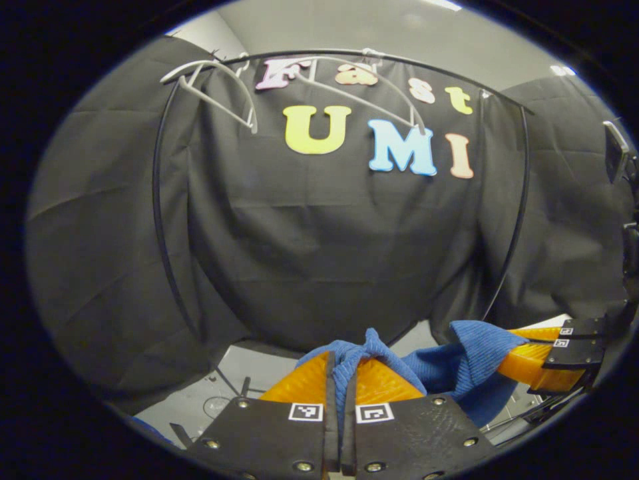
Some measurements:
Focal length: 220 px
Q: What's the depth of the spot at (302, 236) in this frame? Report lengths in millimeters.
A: Approximately 651mm.
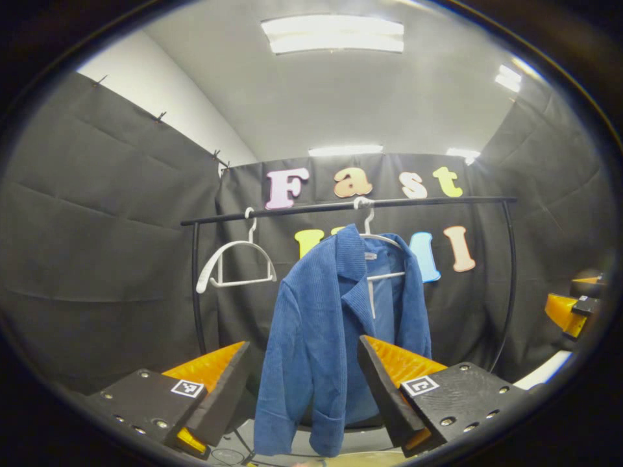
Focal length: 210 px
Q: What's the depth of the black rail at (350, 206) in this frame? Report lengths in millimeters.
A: Approximately 483mm.
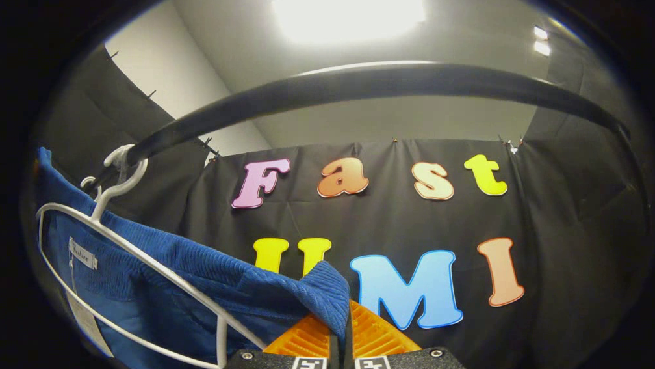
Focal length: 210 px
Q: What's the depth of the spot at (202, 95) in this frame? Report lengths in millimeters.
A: Approximately 1904mm.
